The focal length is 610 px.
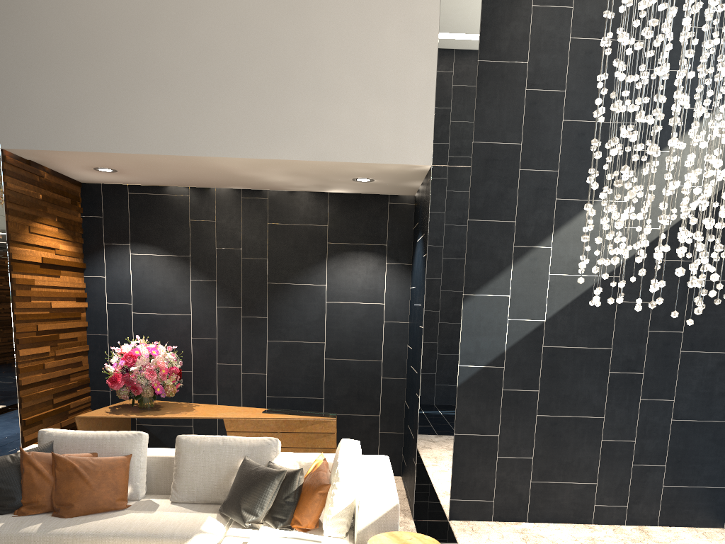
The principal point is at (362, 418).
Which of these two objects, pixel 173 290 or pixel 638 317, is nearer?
pixel 638 317

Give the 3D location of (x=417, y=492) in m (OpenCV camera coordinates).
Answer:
(0.45, 0.61, 5.06)

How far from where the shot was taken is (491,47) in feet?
14.6

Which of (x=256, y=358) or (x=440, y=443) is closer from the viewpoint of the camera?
(x=440, y=443)

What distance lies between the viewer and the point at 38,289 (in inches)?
202

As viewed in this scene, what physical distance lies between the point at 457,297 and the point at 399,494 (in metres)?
1.97

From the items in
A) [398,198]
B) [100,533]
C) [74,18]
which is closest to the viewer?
[100,533]

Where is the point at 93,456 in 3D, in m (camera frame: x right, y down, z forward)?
(-1.76, 0.25, 3.98)

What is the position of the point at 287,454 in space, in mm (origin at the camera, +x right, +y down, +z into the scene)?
(-538, 254, 4358)

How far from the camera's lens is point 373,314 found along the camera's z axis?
606 cm

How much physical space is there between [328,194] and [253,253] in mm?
920

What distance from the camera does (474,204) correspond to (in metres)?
4.64

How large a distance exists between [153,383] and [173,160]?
185cm

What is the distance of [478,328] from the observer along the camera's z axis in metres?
4.82

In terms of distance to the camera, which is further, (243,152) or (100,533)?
(243,152)

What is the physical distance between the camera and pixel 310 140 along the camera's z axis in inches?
179

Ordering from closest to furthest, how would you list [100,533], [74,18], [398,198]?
[100,533]
[74,18]
[398,198]

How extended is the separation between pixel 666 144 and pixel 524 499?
292 cm

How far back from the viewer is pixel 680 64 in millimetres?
3252

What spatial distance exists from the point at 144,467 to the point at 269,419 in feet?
4.85

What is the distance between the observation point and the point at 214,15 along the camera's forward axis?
438cm

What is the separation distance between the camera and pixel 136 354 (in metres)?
5.28

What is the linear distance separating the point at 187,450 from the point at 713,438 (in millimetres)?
4145
